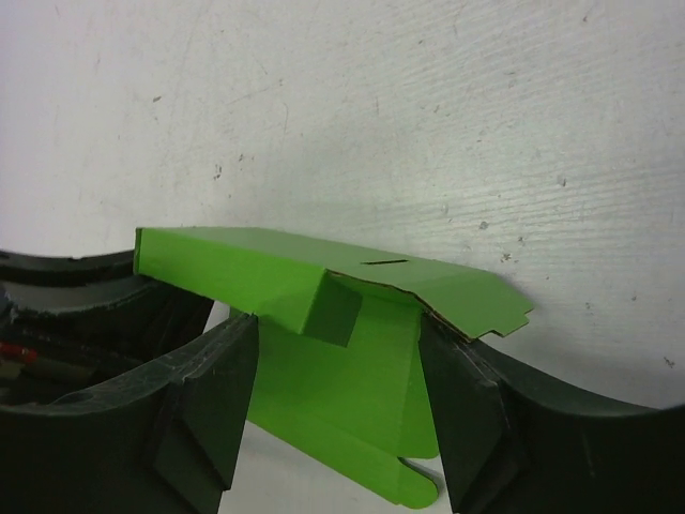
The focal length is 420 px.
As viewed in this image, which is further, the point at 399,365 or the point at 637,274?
the point at 399,365

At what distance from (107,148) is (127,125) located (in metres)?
0.039

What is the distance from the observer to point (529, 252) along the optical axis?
0.606 ft

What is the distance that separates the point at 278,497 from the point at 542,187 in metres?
0.236

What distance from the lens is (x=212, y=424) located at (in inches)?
3.76

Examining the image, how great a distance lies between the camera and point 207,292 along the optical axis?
7.08 inches

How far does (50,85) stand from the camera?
1.603ft

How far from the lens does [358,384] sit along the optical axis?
0.230 m

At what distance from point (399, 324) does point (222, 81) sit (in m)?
0.222

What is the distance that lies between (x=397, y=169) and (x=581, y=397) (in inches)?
6.57

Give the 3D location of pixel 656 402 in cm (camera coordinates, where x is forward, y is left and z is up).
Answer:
(15.7, -11.9, -5.5)

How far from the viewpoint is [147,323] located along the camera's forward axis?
0.217 metres

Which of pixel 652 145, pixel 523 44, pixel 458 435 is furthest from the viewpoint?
pixel 523 44

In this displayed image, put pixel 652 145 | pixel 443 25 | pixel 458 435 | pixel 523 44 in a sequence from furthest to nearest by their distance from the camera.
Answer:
pixel 443 25 > pixel 523 44 > pixel 652 145 > pixel 458 435

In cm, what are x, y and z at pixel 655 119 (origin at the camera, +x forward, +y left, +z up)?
(16.0, -12.1, 5.2)

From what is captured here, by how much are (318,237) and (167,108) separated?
19.7 centimetres

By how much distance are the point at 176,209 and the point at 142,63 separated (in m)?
0.147

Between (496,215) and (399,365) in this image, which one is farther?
(399,365)

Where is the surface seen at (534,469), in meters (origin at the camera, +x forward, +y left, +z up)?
(0.065, -0.031, -0.034)

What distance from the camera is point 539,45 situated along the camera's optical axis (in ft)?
0.606

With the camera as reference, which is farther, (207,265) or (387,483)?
(387,483)

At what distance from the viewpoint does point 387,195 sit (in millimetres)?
226

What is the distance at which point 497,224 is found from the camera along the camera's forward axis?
0.193 meters
